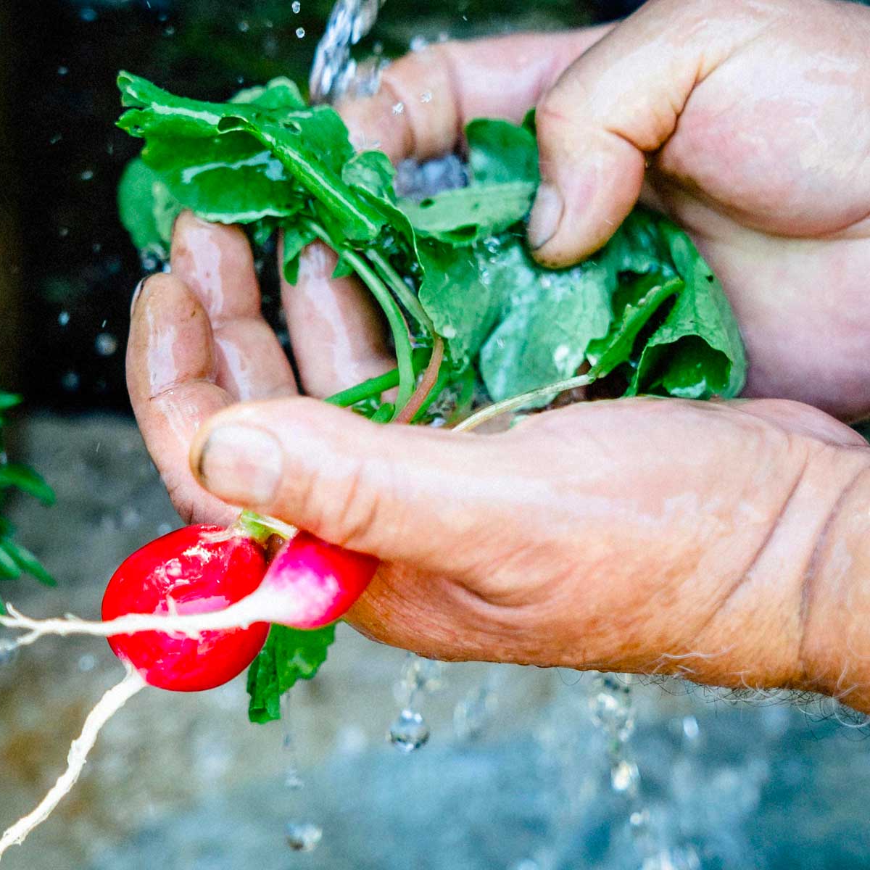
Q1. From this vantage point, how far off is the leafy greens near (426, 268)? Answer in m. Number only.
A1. 0.390

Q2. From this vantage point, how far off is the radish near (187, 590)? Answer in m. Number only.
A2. 0.328

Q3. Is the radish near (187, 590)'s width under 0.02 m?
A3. No.

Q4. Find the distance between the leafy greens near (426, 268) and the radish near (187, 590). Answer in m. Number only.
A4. 0.106

